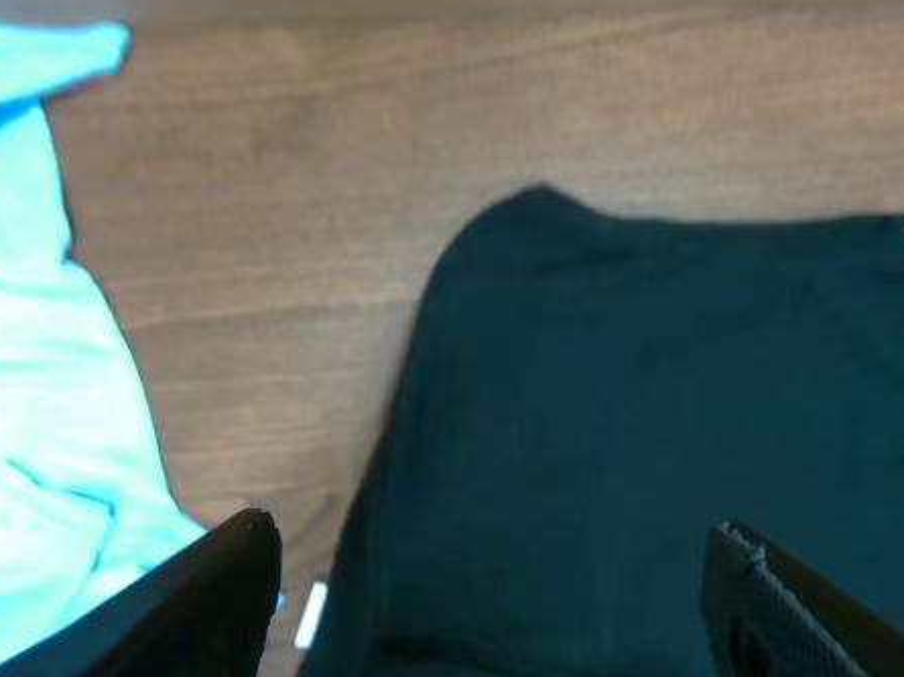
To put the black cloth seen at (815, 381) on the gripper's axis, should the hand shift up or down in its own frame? down
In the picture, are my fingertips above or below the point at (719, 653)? above
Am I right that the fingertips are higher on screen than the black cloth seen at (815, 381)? no
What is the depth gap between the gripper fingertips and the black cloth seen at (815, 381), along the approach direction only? about 20.3 cm
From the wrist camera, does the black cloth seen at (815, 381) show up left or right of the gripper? right
